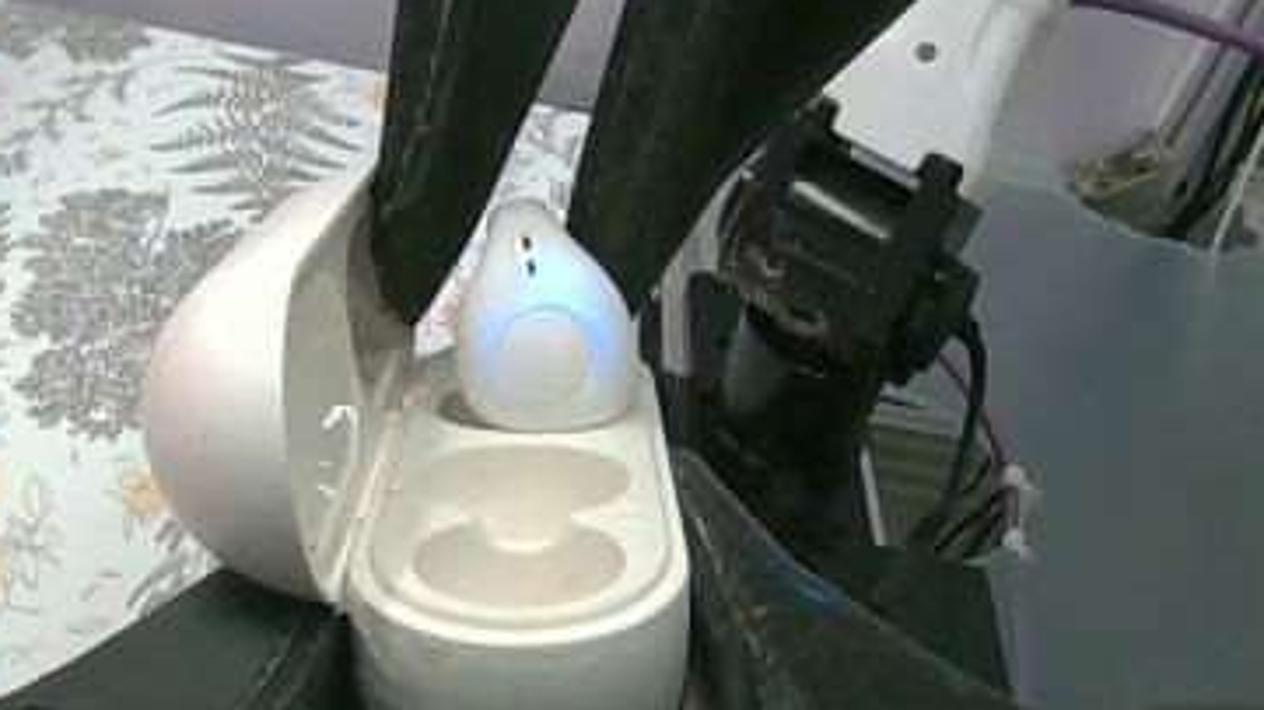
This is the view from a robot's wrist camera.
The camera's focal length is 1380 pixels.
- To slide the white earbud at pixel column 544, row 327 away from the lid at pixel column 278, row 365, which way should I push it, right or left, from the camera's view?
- right
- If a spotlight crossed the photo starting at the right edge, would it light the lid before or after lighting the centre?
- after
